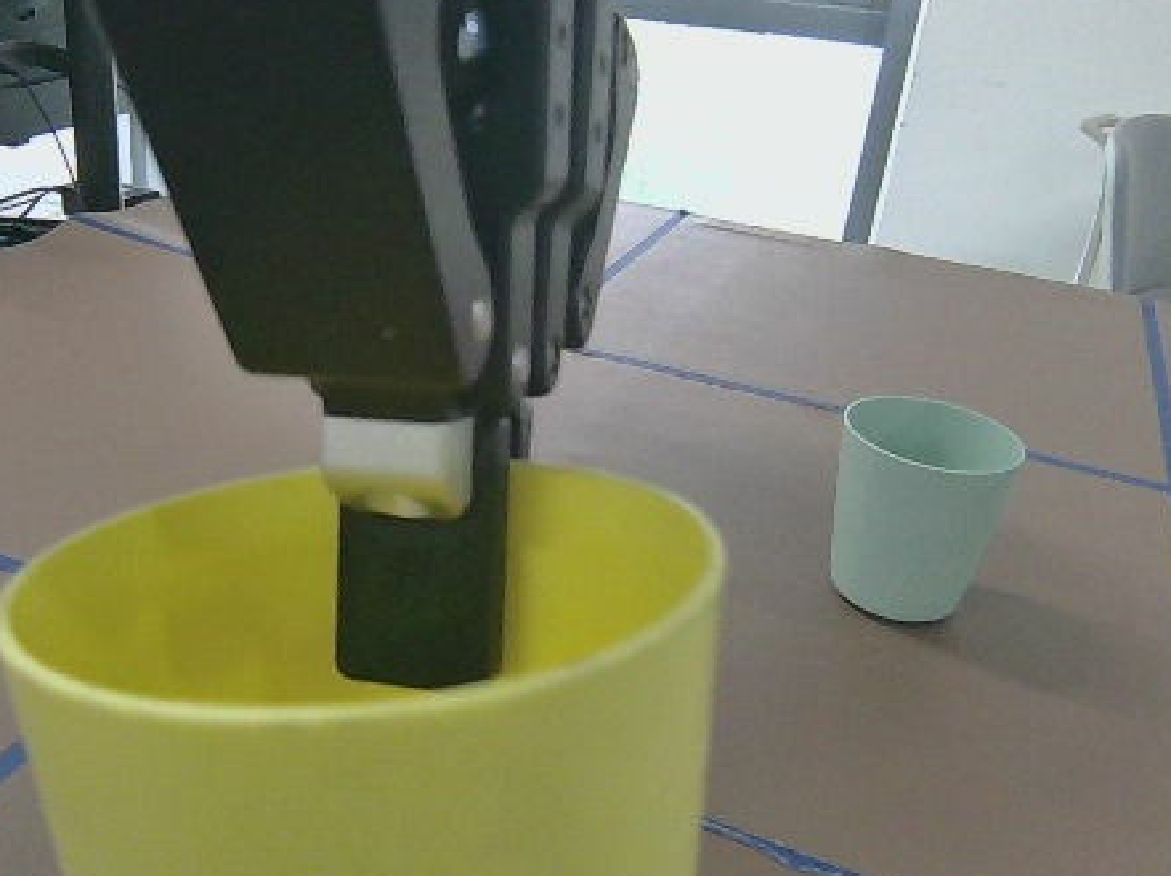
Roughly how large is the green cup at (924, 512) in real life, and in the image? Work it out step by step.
True size ≈ 10.1 cm
Edge pixels: (911, 619), (938, 403)
Size in the image = √((938 − 911)² + (619 − 403)²) = 218 px
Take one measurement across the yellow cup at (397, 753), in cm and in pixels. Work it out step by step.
True size ≈ 7.0 cm
Edge pixels: (30, 753), (704, 753)
Size in the image = 704 − 30 = 674 px
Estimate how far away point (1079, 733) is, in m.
0.492
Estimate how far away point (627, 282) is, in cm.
96.5
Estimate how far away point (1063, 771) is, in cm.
47.1
